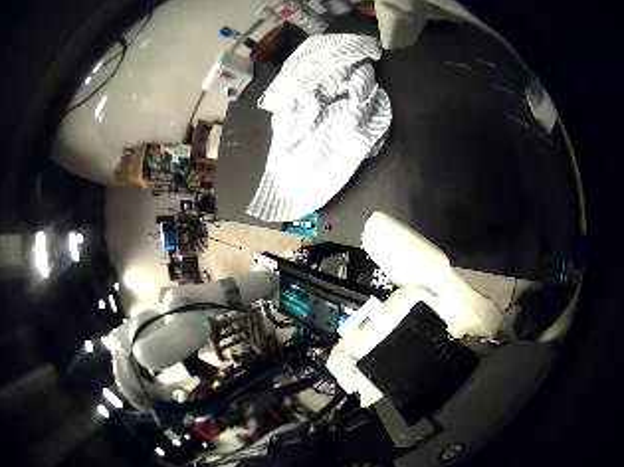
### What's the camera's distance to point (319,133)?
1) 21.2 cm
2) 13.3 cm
1)

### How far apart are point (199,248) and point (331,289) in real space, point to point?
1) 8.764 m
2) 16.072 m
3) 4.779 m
3)

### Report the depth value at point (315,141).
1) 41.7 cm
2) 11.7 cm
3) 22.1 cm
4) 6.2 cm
3)

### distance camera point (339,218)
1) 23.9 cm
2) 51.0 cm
1)

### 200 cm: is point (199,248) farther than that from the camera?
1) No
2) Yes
2)

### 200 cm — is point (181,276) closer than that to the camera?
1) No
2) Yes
1)

